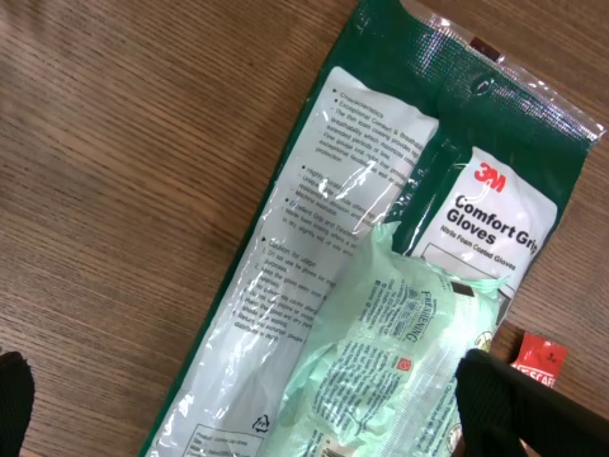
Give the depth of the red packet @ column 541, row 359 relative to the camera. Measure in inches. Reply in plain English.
The depth of the red packet @ column 541, row 359 is 7.9 inches.
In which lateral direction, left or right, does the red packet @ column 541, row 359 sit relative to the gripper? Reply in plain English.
The red packet @ column 541, row 359 is positioned to the gripper's right.
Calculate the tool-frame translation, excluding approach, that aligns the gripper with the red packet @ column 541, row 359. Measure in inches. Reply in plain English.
To center the red packet @ column 541, row 359 on the tool axis, the gripper moves 5.7 inches to the right and 2.9 inches down.
